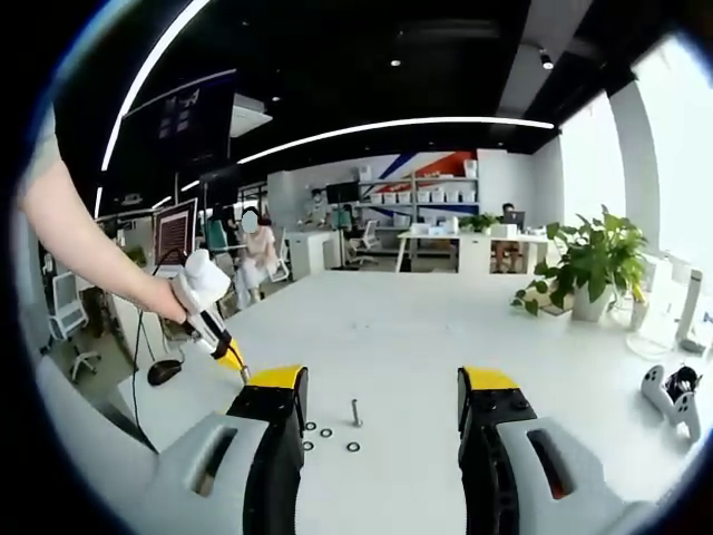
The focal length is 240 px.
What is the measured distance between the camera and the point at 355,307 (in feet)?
2.563

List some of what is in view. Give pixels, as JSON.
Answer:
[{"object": "plant", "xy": [596, 255]}]

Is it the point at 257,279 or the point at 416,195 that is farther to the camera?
the point at 416,195

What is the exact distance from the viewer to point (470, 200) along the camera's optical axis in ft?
16.175

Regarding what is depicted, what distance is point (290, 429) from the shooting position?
6.3 centimetres

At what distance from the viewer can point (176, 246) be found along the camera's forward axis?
61.0 centimetres

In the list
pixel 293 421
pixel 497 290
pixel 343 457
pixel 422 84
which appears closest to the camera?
pixel 293 421

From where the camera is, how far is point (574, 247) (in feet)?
1.700

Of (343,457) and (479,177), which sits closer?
(343,457)

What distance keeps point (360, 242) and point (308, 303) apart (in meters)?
4.004

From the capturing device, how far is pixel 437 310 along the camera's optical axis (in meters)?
0.723

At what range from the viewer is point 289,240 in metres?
3.771

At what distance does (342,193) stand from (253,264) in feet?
8.414

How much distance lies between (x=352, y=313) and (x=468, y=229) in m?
3.076

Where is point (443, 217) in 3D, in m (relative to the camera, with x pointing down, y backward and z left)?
(-1.089, -5.212, -1.545)

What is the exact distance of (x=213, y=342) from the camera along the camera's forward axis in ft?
0.918

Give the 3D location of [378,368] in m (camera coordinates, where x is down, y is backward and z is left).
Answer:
(0.214, -0.456, -0.003)

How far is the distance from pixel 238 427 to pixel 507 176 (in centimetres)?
575.8
